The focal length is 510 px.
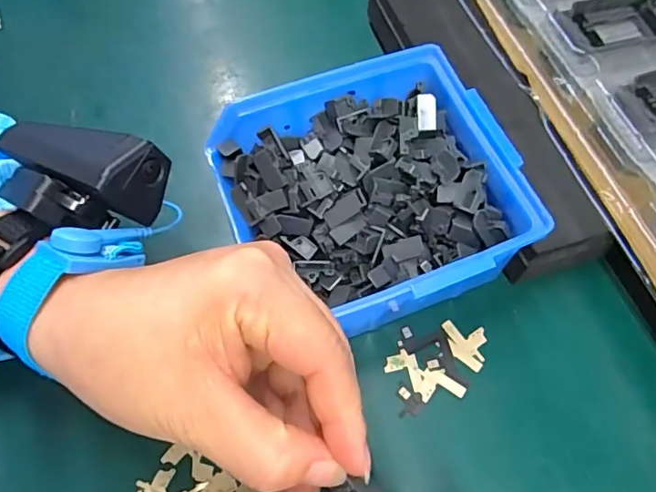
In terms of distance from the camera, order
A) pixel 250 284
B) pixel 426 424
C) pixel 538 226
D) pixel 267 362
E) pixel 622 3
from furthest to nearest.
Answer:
pixel 622 3 → pixel 426 424 → pixel 538 226 → pixel 267 362 → pixel 250 284

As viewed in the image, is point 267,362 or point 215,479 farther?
point 215,479

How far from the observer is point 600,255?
279mm

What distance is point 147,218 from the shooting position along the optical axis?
21.8 cm

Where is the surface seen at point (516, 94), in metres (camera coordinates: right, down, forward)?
(0.111, -0.089, 0.296)

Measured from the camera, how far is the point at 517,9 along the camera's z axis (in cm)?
29.9

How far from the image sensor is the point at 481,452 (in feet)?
0.784

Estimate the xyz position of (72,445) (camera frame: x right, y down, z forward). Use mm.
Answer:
(-121, 94, 248)

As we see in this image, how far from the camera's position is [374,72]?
0.879ft

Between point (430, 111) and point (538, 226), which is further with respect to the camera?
point (430, 111)

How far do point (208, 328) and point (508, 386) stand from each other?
0.539ft

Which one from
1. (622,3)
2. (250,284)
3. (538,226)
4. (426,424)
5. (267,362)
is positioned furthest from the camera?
(622,3)

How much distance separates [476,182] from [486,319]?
7.3cm

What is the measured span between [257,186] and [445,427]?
0.498 feet

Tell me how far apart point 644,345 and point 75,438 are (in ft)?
0.948

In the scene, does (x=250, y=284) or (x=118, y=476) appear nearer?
(x=250, y=284)

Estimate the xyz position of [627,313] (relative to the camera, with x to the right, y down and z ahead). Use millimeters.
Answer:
(161, 36, 268)

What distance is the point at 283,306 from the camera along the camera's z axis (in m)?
0.159

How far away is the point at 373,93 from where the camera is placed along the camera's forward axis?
0.898 feet

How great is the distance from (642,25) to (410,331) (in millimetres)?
229

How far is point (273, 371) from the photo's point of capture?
188 mm

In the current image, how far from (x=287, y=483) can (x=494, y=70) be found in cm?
25.5

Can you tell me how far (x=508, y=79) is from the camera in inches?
11.79
